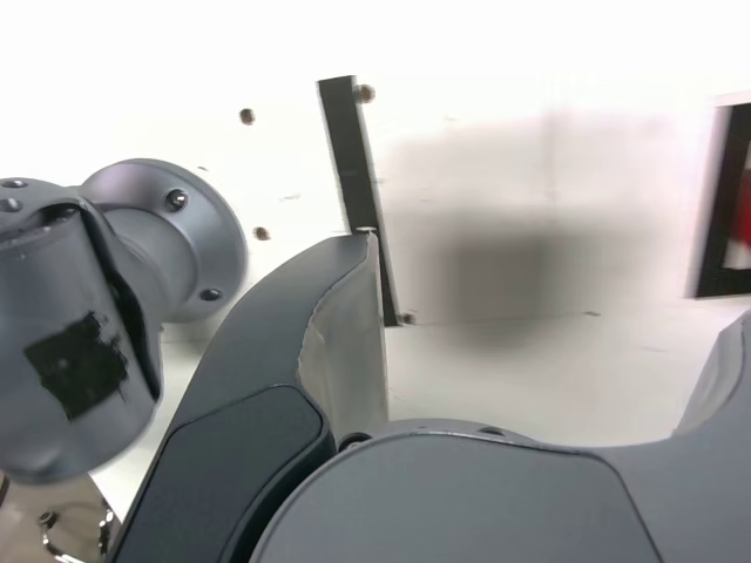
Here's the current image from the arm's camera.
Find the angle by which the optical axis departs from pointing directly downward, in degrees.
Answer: 29 degrees.
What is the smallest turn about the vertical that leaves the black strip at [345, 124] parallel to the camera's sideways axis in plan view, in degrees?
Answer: 79 degrees.
